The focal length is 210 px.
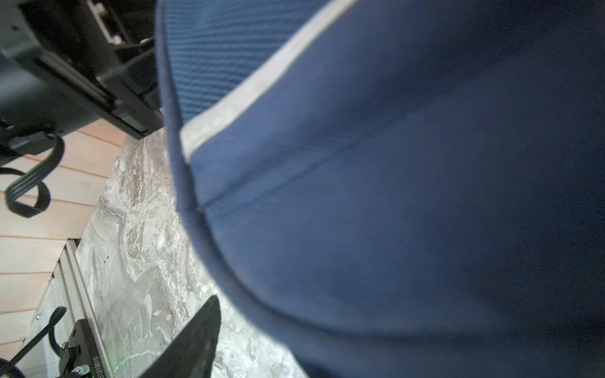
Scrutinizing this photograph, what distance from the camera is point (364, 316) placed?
9.0 centimetres

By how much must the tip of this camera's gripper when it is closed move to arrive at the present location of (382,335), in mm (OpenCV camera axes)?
(33, -3, -23)

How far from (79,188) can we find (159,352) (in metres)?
0.401

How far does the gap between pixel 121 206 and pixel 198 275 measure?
232 mm

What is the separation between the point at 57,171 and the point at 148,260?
1.054 ft

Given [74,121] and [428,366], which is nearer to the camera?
[428,366]

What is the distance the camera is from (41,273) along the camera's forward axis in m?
0.430

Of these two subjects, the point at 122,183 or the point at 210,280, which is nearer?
the point at 210,280

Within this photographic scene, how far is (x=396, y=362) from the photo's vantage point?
0.206ft

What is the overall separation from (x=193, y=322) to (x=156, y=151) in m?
0.321

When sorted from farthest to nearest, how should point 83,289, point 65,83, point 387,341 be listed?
point 83,289 > point 65,83 > point 387,341

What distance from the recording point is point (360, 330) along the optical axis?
0.299 feet

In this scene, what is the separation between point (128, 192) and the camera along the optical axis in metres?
0.348

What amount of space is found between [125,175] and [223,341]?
0.332 m

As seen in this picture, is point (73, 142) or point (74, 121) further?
point (73, 142)

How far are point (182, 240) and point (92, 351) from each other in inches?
7.87

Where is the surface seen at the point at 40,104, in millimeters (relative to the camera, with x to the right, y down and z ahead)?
(-138, -42, 117)

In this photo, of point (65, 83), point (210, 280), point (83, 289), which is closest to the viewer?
point (65, 83)

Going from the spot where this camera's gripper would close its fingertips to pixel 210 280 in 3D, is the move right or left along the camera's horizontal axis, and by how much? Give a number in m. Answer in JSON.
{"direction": "left", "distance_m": 0.073}

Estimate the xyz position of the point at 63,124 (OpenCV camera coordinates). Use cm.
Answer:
(-14.0, -3.5, 13.2)

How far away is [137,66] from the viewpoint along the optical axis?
0.123 meters

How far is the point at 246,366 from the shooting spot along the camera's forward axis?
0.530ft

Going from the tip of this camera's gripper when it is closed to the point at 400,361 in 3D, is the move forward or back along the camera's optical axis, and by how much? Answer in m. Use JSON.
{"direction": "back", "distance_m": 0.033}

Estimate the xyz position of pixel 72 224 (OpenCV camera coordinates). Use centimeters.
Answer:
(-45.2, 7.8, 44.3)

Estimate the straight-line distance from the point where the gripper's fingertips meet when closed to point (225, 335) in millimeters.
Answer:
120

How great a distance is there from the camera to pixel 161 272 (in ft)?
0.813

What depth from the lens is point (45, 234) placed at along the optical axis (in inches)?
16.48
